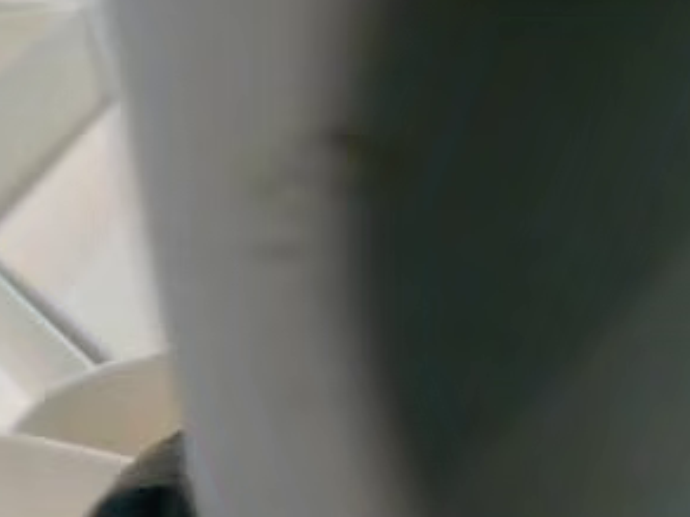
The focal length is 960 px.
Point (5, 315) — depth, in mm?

214 mm

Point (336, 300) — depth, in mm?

60 mm

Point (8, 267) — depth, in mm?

240 mm

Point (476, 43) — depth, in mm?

55 mm

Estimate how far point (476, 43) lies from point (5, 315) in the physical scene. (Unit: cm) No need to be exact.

18 cm

